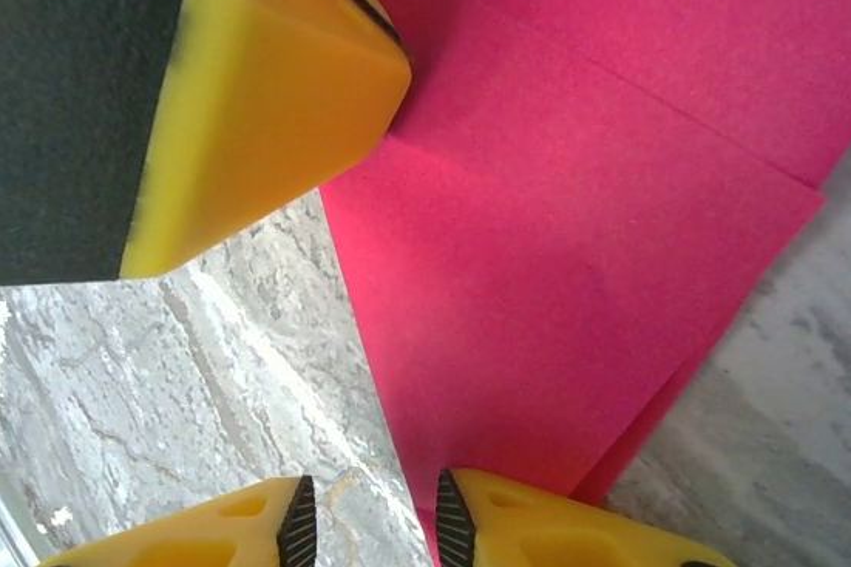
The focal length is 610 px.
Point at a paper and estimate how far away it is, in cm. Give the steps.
Location: (552, 237)
Edge pixels: (328, 214), (819, 201)
Size in the image = √((819 − 328)² + (214 − 201)²) = 491 px
Actual size ≈ 6.4 cm
Distance from the camera = focal length × actual size ÷ size in the image = 610 × 6.4 ÷ 491 = 8.0 cm
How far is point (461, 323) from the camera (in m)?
0.088
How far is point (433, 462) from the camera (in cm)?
9.6
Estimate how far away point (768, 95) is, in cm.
6.1
